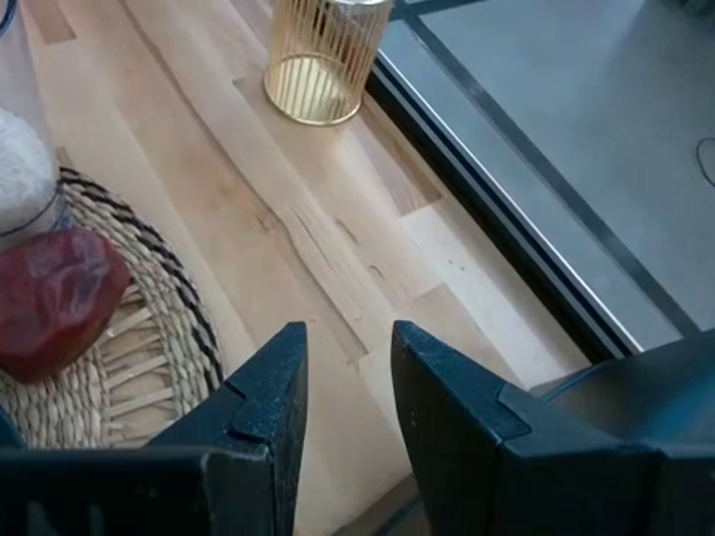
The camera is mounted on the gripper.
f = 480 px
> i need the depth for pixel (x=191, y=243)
11.7 inches
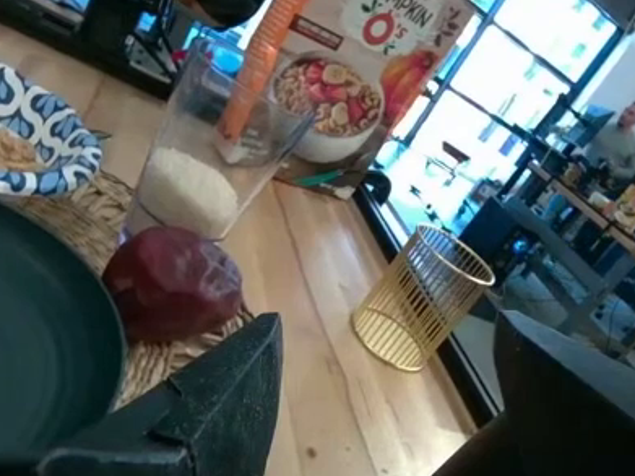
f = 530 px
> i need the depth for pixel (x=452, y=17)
24.5 inches
